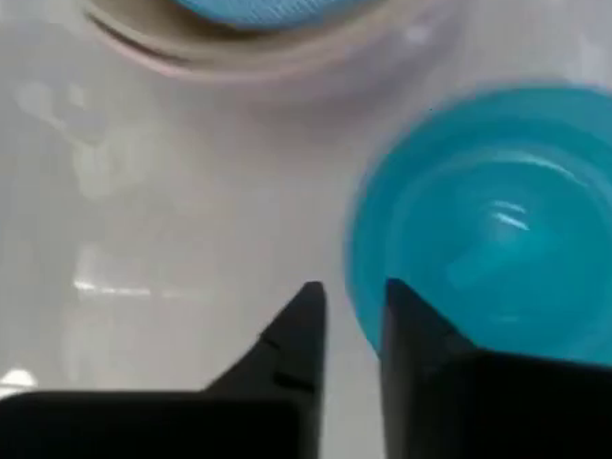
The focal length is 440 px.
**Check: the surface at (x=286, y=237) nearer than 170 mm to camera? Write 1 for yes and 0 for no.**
0

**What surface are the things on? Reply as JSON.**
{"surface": "shiny, whitish"}

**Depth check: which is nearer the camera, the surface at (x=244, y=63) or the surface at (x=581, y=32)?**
surface at (x=244, y=63)

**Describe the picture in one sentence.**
A dark two-fingered gripper is above a shiny pale surface with a round teal dish on the right and part of some stacked, pale round dishes with something blue inside at the top.

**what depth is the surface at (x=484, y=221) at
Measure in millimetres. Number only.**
209

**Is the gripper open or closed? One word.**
Open

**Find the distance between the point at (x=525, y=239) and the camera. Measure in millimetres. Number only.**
204

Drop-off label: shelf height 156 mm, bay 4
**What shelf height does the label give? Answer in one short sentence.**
The shelf height is 156 mm.

